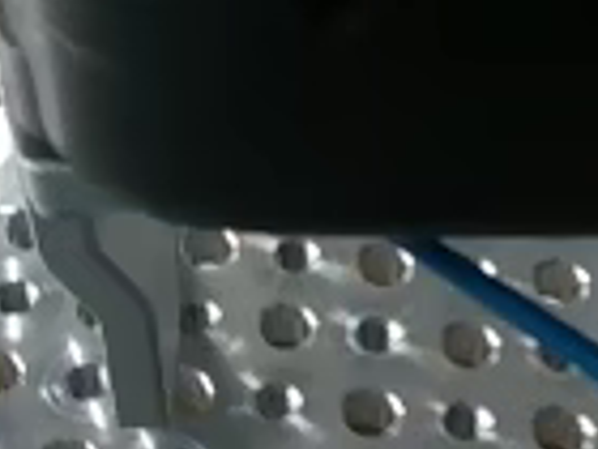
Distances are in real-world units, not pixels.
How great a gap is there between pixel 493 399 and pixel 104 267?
75 millimetres

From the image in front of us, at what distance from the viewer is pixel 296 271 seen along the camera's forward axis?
0.679ft

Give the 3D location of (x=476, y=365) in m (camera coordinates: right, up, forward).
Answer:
(0.027, -0.022, 0.197)

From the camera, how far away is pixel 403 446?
187mm

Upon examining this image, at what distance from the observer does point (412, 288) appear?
205mm

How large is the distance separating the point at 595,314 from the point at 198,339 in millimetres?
63

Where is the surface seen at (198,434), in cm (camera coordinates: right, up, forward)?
(-1.5, -3.1, 18.7)

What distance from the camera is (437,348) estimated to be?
19.8cm

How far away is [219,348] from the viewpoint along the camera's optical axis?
0.197 meters

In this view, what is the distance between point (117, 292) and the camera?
0.473ft

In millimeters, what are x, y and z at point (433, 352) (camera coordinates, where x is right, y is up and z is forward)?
(21, -20, 198)

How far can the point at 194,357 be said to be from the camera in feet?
0.642

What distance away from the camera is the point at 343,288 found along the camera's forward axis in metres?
0.205

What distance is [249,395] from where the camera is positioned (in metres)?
0.192
